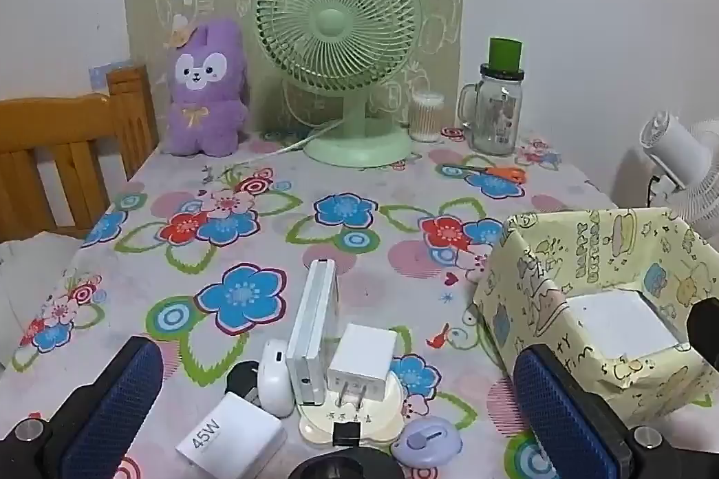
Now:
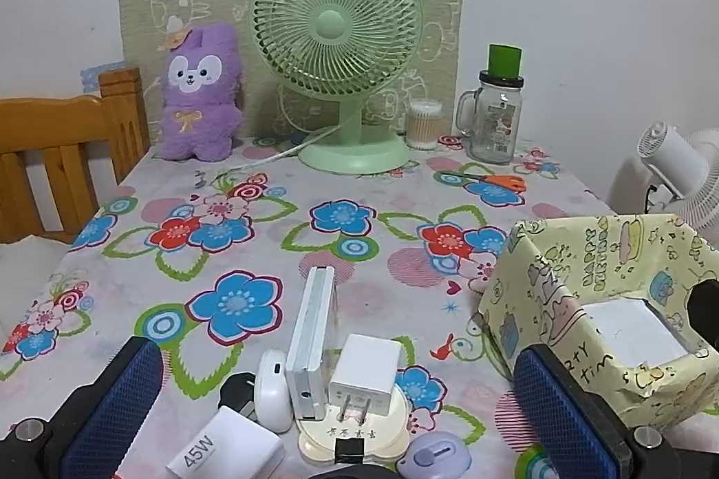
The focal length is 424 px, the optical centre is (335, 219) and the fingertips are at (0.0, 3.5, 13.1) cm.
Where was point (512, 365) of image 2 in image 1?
[503, 354]
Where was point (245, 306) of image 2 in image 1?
[250, 297]
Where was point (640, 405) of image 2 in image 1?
[620, 395]
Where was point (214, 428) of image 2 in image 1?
[220, 413]
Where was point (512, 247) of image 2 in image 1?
[503, 241]
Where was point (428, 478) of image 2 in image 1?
[421, 460]
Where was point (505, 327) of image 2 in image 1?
[497, 317]
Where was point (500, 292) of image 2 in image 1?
[493, 283]
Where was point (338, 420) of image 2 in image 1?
[337, 405]
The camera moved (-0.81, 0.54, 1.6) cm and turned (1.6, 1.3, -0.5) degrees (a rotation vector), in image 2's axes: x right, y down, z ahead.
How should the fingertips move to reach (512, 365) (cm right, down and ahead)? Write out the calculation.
Same point in image 1: (503, 354)
Lens distortion: too large to triangulate
Depth by eye ≈ 27.0 cm
Right of the camera ≈ 12.6 cm
Down from the camera ≈ 10.3 cm
Offset = (right, down, depth) - fingertips = (12.6, 10.3, 27.0) - (0.0, 3.5, 13.1) = (12.6, 6.8, 13.9) cm
Between the fingers? no
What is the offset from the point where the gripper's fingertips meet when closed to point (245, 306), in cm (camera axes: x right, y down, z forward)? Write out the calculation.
Same point in image 1: (250, 297)
Lens distortion: small
With the camera's turn undone = (250, 297) rotated by (-1.6, -1.3, 0.5) degrees = (239, 309)
Shift in x = 239 - 245 = -6 px, too small to triangulate
Depth by eye ≈ 35.1 cm
Right of the camera ≈ -7.7 cm
Down from the camera ≈ 7.4 cm
Offset = (right, down, depth) - fingertips = (-7.7, 7.4, 35.1) - (0.0, 3.5, 13.1) = (-7.7, 3.9, 22.0) cm
Between the fingers? no
